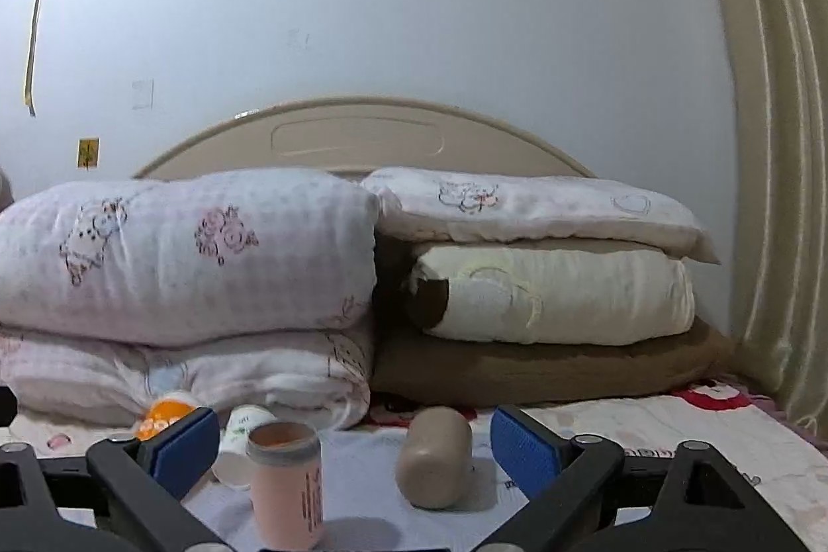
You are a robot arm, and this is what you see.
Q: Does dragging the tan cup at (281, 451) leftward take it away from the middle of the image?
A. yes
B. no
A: A
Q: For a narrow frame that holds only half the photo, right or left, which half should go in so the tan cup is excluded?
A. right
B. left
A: A
